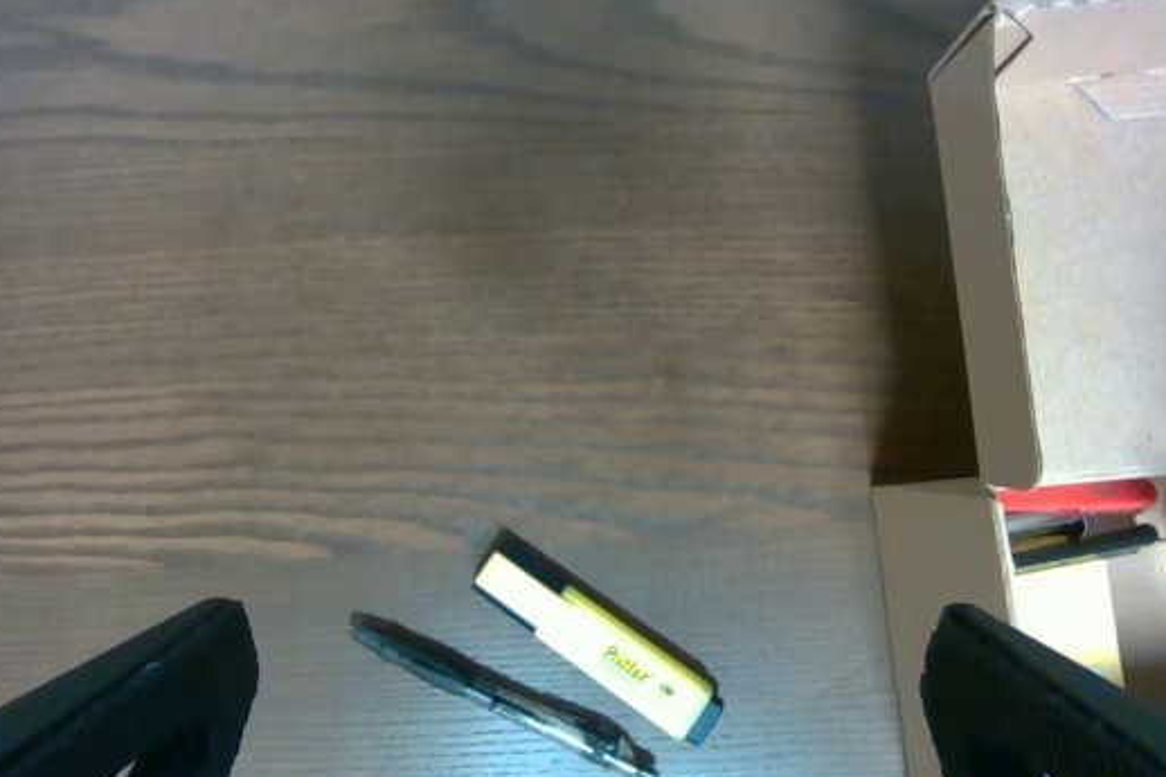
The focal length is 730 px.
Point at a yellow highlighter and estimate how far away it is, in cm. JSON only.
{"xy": [521, 582], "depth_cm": 30.4}
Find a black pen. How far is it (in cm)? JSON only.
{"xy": [570, 724], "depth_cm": 30.8}
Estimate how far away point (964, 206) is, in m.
0.228
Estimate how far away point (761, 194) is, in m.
0.341
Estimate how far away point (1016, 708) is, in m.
0.077
